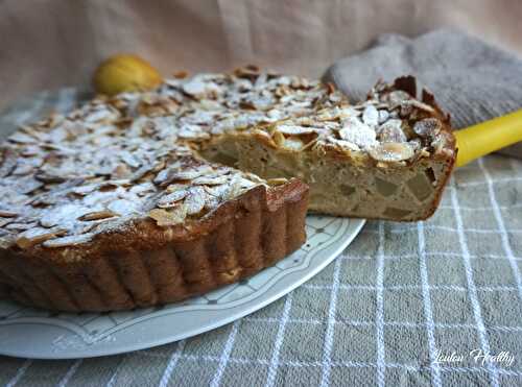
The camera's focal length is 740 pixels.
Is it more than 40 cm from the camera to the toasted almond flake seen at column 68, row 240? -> no
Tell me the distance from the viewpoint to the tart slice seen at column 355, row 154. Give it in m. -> 0.302 m
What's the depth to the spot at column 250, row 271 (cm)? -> 29.1 cm
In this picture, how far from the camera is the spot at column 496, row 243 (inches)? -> 12.0 in
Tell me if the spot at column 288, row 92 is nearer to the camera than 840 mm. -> yes
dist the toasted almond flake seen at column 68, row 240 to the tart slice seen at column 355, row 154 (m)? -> 0.117 m
